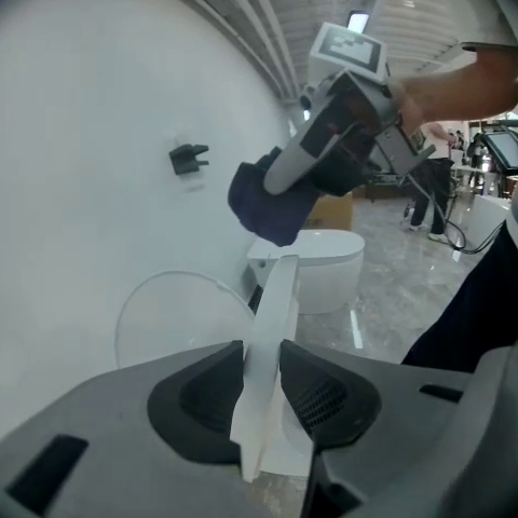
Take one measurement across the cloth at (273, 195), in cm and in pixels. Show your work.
Real span ≈ 8.0 cm
Opposite edges: (235, 174), (308, 214)
Apparent span = sqrt((308 - 235)^2 + (214 - 174)^2) = 83 px
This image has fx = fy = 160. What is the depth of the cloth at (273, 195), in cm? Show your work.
Depth = focal length * real span / apparent span = 160 * 8.0 / 83 = 15.4 cm
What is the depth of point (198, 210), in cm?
73.2
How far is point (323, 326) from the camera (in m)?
0.968
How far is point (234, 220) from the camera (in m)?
1.048
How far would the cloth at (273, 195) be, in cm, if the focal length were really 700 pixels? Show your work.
Depth = focal length * real span / apparent span = 700 * 8.0 / 83 = 67.5 cm
